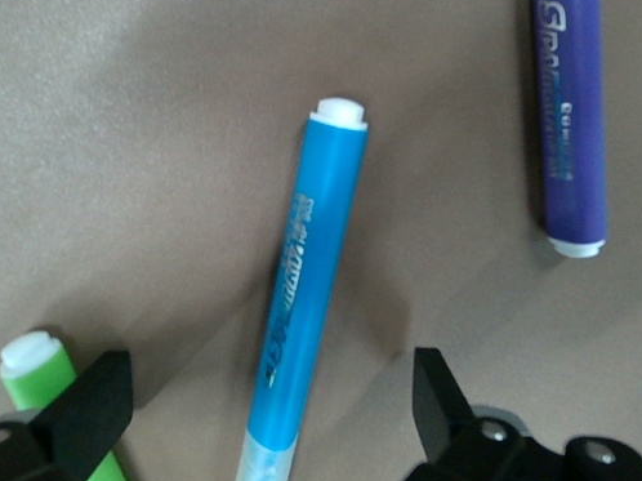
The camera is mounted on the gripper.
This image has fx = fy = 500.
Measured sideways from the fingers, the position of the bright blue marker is 0.4 inches right.
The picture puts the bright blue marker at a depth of 5.3 inches.
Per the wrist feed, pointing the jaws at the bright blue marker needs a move up.
